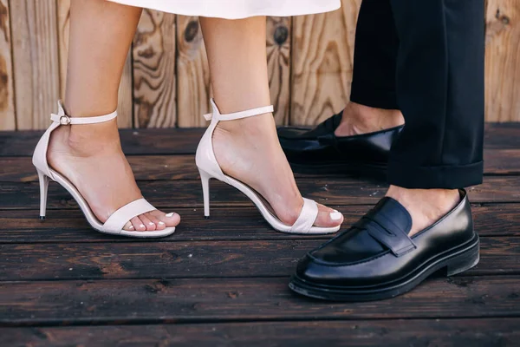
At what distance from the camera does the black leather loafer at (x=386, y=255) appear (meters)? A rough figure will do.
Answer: 1.43 m.
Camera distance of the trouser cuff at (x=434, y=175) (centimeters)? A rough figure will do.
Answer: 143 cm.
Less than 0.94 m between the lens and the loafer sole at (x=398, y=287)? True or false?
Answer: False.
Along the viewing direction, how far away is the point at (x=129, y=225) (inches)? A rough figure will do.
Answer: 63 in.
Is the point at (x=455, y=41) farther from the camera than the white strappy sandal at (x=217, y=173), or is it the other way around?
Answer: The white strappy sandal at (x=217, y=173).
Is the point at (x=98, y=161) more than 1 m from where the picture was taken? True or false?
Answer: True.
